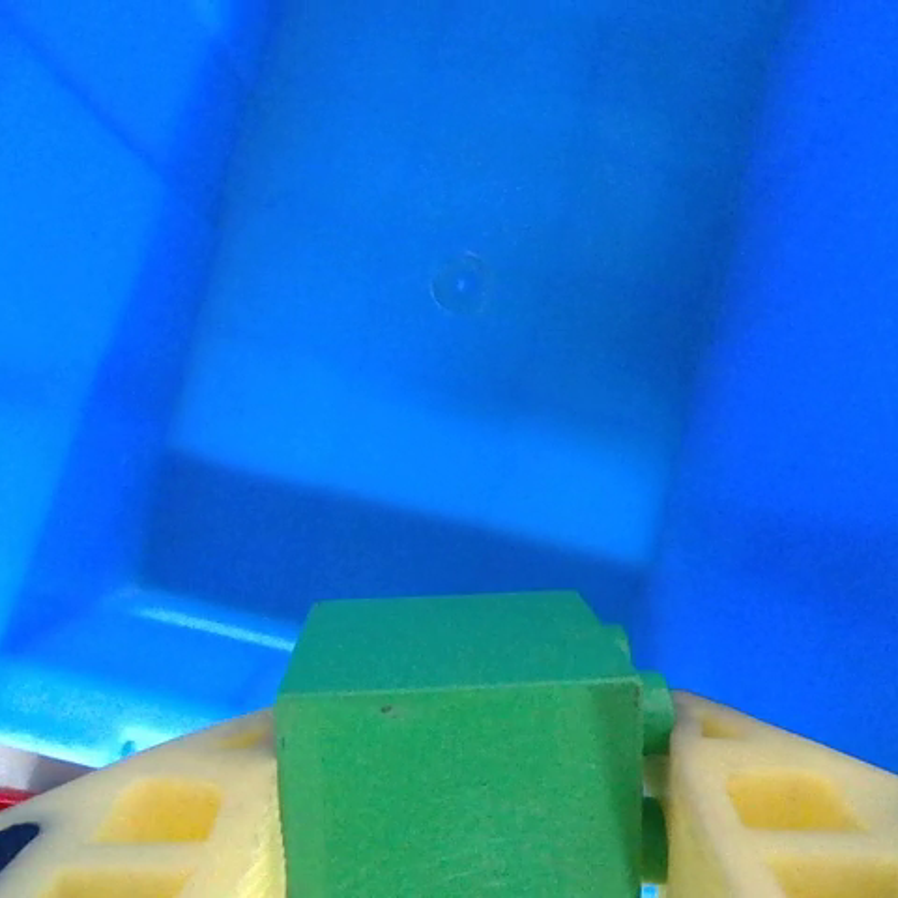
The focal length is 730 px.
Nudging the containers near (831, 375) so it sits nearer the image's vertical centre line means moving it which way, right or left? -> left
Which side of the image has the containers near (831, 375) in it, right or left? -> right
